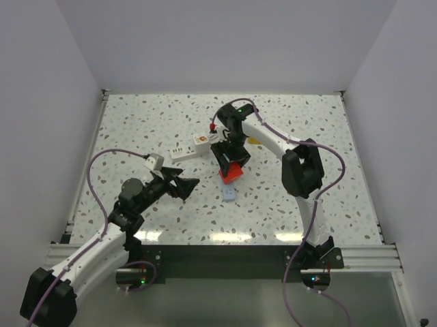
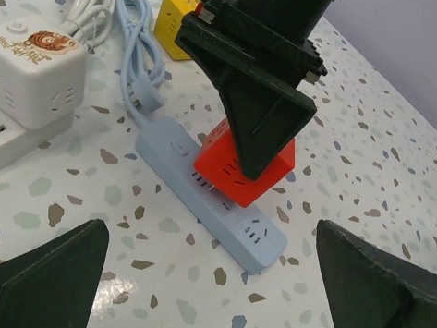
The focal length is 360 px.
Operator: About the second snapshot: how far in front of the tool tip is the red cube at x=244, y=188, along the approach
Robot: Approximately 10.3cm
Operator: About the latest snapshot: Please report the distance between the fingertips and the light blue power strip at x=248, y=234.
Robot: Approximately 18.0cm
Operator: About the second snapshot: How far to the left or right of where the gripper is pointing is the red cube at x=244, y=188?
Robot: Right: 2.0cm
